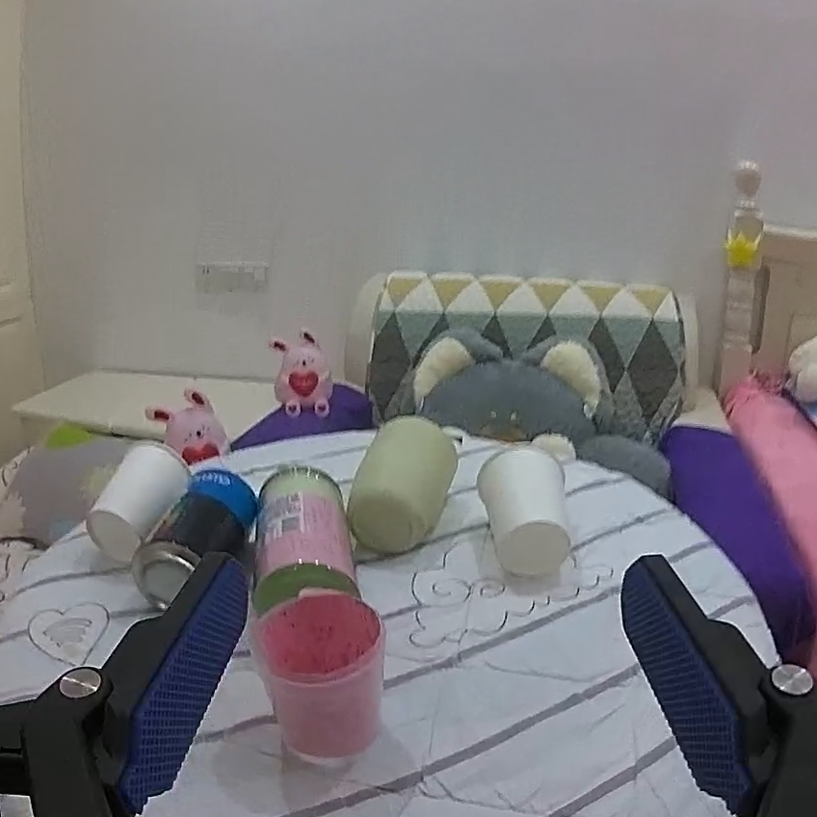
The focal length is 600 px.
**Question:** Suppose a coordinate system puts the pink cup at (316, 646) at a lower x than the white paper cup at (519, 481). Toward which image side, right or left, does x increase?
[A] right [B] left
**Answer:** [A]

**Question:** Would `dist(the white paper cup at (519, 481)) < dist(the pink cup at (316, 646))` evaluate to true, with dist measured from the camera?
[A] no [B] yes
**Answer:** [A]

**Question:** If the wrist camera were rolled a full turn about its viewing axis before the shot, which side of the pink cup at (316, 646) would the white paper cup at (519, 481) appear on, left or right?
[A] left [B] right
**Answer:** [B]

**Question:** With a gradient filter shading the upper part of the frame, which of the pink cup at (316, 646) or the white paper cup at (519, 481) receives heavier shading?
[A] the white paper cup [B] the pink cup
**Answer:** [A]

**Question:** Sorting items by how far they are from the camera, closest first, does the white paper cup at (519, 481) come after the pink cup at (316, 646)?
[A] yes [B] no
**Answer:** [A]

